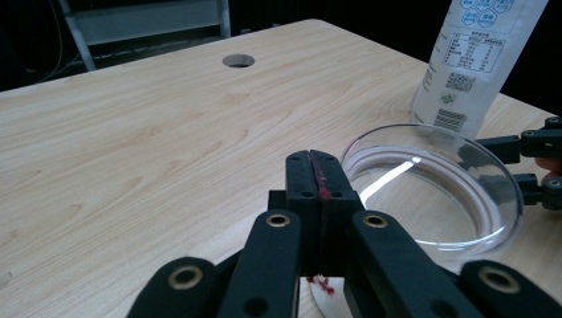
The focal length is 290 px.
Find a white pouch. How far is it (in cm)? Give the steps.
Pixel: (476, 56)
Edges: (437, 39), (508, 75)
Span in the image = √((508 - 437)² + (75 - 39)²) = 80 px
Physical span ≈ 6.6 cm
Depth = focal length · physical span / span in the image = 290 · 6.6 / 80 = 23.9 cm
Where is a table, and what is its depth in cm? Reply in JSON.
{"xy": [133, 133], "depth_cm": 30.3}
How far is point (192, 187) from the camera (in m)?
0.254
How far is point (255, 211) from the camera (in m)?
0.239
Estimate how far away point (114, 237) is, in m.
0.215
